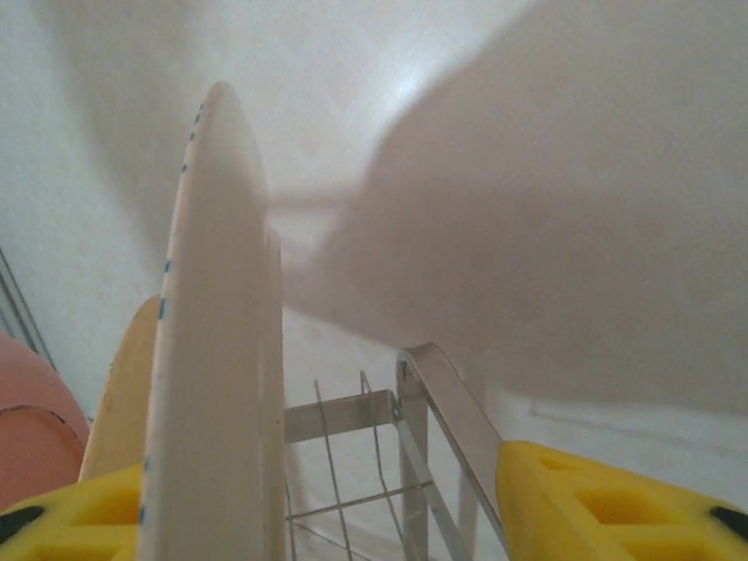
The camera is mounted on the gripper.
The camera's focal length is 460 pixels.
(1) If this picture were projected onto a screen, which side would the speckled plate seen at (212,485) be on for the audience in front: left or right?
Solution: left
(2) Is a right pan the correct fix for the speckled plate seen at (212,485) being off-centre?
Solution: no
